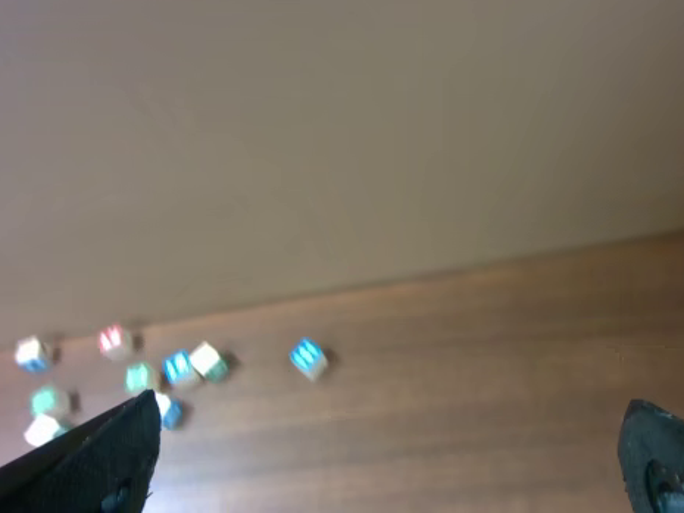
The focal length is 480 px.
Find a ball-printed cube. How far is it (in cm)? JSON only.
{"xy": [308, 357], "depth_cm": 57.8}
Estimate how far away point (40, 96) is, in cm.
41.0
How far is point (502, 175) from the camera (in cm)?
53.4
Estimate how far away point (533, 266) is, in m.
0.64
